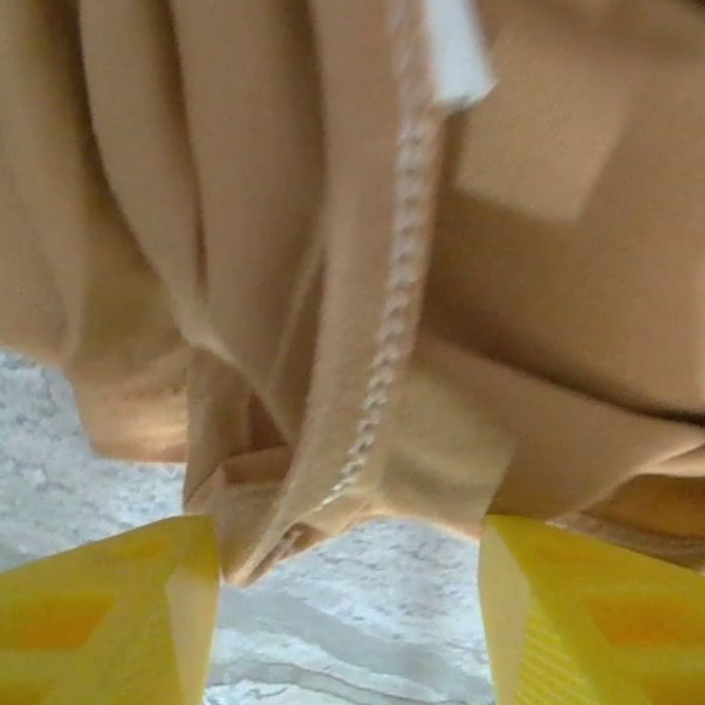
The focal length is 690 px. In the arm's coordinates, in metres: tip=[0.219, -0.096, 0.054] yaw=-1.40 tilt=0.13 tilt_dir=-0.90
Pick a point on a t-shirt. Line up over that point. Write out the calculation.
T-shirt: pixel (559, 311)
Spot straight below the gripper: (346, 546)
Error right in the picture ≈ 0.028 m
Error up in the picture ≈ 0.032 m
Picture right, in the arm's axes = (cos(yaw), sin(yaw)) = (cos(-1.40), sin(-1.40)) = (0.170, -0.985)
Picture up, in the arm's axes = (-sin(yaw), cos(yaw)) = (0.985, 0.170)
Move = error right · picture right + error up · picture up = 0.028 · (0.170, -0.985) + 0.032 · (0.985, 0.170) = (0.036, -0.022) m
Target = tip + move = (0.219, -0.096) + (0.036, -0.022) = (0.255, -0.118) m
Length of the move = √(0.036² + (-0.022)²) = 0.042 m
Already lined up (within 0.02 m)? 0.042 ≥ 0.02, so no
